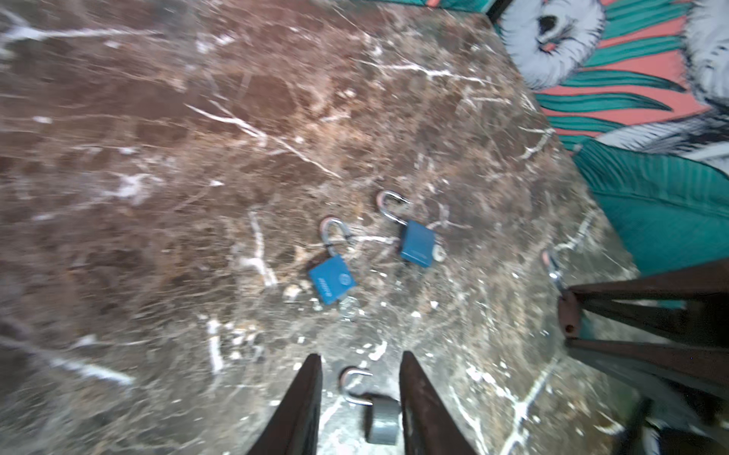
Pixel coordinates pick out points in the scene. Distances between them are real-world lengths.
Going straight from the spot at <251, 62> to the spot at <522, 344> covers 47 cm.
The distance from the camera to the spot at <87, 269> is 19 cm.
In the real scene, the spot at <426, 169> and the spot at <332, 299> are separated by 22 cm, point to point.
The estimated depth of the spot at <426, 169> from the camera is 36 cm.
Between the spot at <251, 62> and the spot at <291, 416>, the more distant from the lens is the spot at <251, 62>.
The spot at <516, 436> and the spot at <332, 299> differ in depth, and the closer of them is the spot at <332, 299>.
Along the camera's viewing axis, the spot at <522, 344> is 33 cm out.
